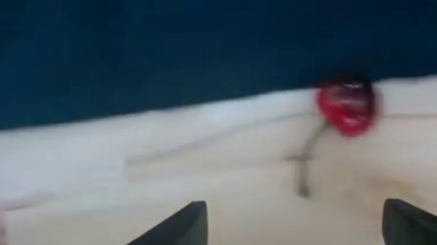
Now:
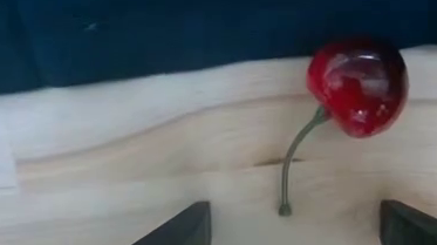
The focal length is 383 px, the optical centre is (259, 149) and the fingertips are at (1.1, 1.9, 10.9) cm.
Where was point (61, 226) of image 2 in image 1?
[153, 205]
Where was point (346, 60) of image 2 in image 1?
[339, 89]
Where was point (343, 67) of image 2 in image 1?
[338, 94]
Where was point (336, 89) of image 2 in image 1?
[334, 108]
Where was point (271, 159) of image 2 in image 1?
[293, 155]
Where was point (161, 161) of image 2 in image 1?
[219, 158]
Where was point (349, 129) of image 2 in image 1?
[343, 133]
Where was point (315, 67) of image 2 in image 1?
[319, 94]
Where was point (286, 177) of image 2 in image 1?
[303, 168]
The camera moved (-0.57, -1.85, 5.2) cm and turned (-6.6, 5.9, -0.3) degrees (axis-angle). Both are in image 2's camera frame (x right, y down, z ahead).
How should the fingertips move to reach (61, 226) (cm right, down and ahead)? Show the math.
In image 1: (153, 205)
Lens distortion: small
Without the rotation = (153, 205) rotated by (6.6, -5.9, 0.3) degrees = (110, 161)
Parallax in y = 161 - 226 = -65 px
Pixels from centre = 161 - 149 = 12 px
Depth = (focal length * move down - pixels from centre * move ahead) / parallax = (383 * (-1.85) - 12 * 5.2) / (-65) = (-708.55 - 62.4) / (-65) = -770.95 / (-65) = 11.9 cm
Right of the camera = (x - centre x) * depth / focal length = (61 - 259) * 11.9 / 383 = -6.2 cm
Down from the camera = (y - centre y) * depth / focal length = (226 - 149) * 11.9 / 383 = 2.4 cm
Offset = (right, down, depth) - fingertips = (-6.2, 2.4, 11.9) - (1.1, 1.9, 10.9) = (-7.3, 0.5, 1.0) cm
Would closing now pinch that exact spot? no
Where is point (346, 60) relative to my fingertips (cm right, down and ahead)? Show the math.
In image 1: (339, 89)
Lens distortion: small
Without the rotation = (339, 89) rotated by (6.6, -5.9, 0.3) degrees = (300, 44)
Parallax in x = 300 - 346 = -46 px
Pixels from centre = 300 - 259 = 41 px
Depth = (focal length * move right - pixels from centre * move ahead) / parallax = (383 * (-0.57) - 41 * 5.2) / (-46) = (-218.31 - 213.2) / (-46) = -431.51 / (-46) = 9.4 cm
Right of the camera = (x - centre x) * depth / focal length = (346 - 259) * 9.4 / 383 = 2.1 cm
Down from the camera = (y - centre y) * depth / focal length = (60 - 149) * 9.4 / 383 = -2.2 cm
Offset = (right, down, depth) - fingertips = (2.1, -2.2, 9.4) - (1.1, 1.9, 10.9) = (1.0, -4.1, -1.5) cm
Would closing now pinch that exact spot? no
